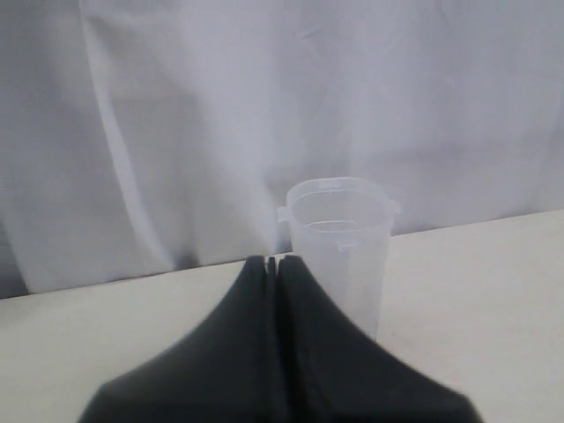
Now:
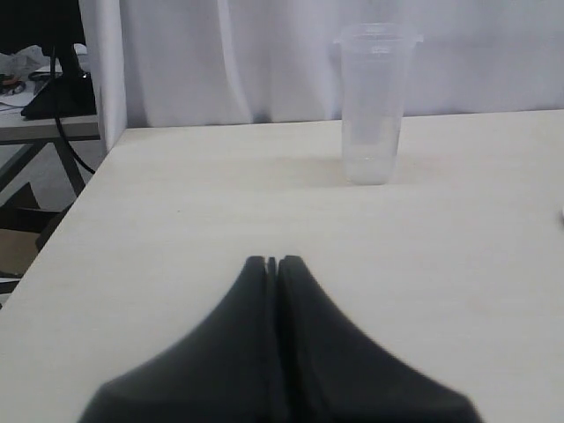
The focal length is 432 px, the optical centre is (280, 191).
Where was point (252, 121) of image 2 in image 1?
[174, 267]
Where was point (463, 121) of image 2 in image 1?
[432, 242]
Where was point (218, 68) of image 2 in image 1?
[119, 215]
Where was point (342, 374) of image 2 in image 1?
on the gripper
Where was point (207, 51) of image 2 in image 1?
[101, 197]
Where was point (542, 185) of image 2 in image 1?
[556, 360]
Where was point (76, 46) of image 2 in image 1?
out of view
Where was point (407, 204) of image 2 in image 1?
out of view
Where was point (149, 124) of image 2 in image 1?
[30, 291]
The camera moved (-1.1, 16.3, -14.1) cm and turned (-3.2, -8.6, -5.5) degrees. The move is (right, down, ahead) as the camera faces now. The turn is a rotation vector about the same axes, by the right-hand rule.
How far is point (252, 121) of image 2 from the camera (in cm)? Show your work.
Same point in image 1: (174, 267)
Lens distortion: small
Corrected for the turn = (174, 267) rotated by (3.2, 8.6, 5.5) degrees = (236, 234)
Disparity in y = 234 - 121 = 113 px
Pixels from centre = 234 - 191 = 43 px
Depth = (focal length * move down - pixels from centre * move ahead) / disparity = (432 * 16.3 - 43 * (-14.1)) / 113 = (7041.6 - (-606.3)) / 113 = 7647.9 / 113 = 67.7 cm
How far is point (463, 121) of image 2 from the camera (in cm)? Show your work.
Same point in image 1: (432, 242)
Lens distortion: small
Corrected for the turn = (432, 242) rotated by (3.2, 8.6, 5.5) degrees = (503, 239)
Disparity in y = 239 - 121 = 118 px
Pixels from centre = 239 - 191 = 48 px
Depth = (focal length * move down - pixels from centre * move ahead) / disparity = (432 * 16.3 - 48 * (-14.1)) / 118 = (7041.6 - (-676.8)) / 118 = 7718.4 / 118 = 65.4 cm
